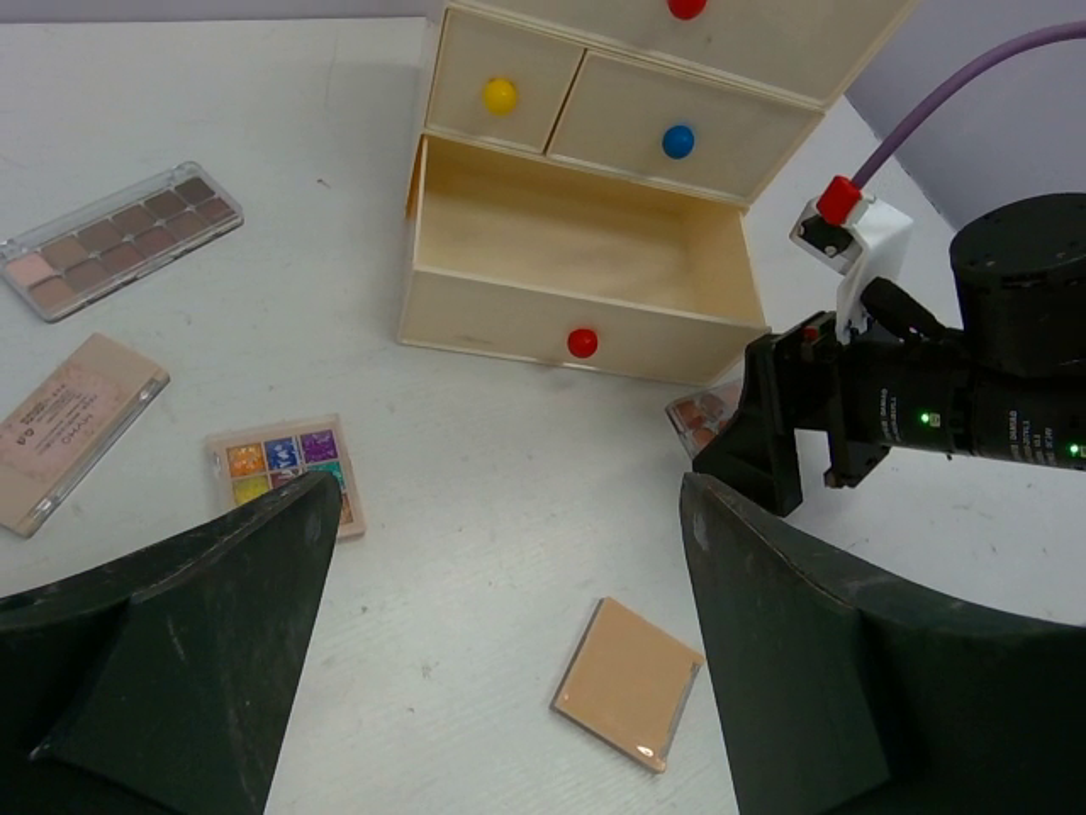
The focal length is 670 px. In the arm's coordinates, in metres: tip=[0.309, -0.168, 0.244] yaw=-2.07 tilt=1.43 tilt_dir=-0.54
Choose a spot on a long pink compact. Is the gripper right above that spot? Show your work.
Long pink compact: pixel (68, 428)
Spot straight below the gripper: (385, 666)
Offset right in the picture ≈ -0.173 m
Offset up in the picture ≈ 0.099 m
Picture right, in the arm's axes = (cos(yaw), sin(yaw)) = (cos(-2.07), sin(-2.07)) = (-0.479, -0.878)
Picture up, in the arm's axes = (-sin(yaw), cos(yaw)) = (0.878, -0.479)
Move = offset right × picture right + offset up × picture up = -0.173 × (-0.479, -0.878) + 0.099 × (0.878, -0.479) = (0.170, 0.104) m
New position = tip + move = (0.309, -0.168) + (0.170, 0.104) = (0.479, -0.064) m
Length of the move = √(0.170² + 0.104²) = 0.199 m
Lined up (within 0.02 m)? 0.199 ≥ 0.02, so no
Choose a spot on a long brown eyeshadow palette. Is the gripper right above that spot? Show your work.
Long brown eyeshadow palette: pixel (119, 238)
Spot straight below the gripper: (385, 666)
Offset right in the picture ≈ -0.186 m
Offset up in the picture ≈ 0.227 m
Picture right, in the arm's axes = (cos(yaw), sin(yaw)) = (cos(-2.07), sin(-2.07)) = (-0.479, -0.878)
Picture up, in the arm's axes = (-sin(yaw), cos(yaw)) = (0.878, -0.479)
Move = offset right × picture right + offset up × picture up = -0.186 × (-0.479, -0.878) + 0.227 × (0.878, -0.479) = (0.288, 0.055) m
New position = tip + move = (0.309, -0.168) + (0.288, 0.055) = (0.597, -0.113) m
Length of the move = √(0.288² + 0.055²) = 0.293 m
Lined up (within 0.02 m)? 0.293 ≥ 0.02, so no
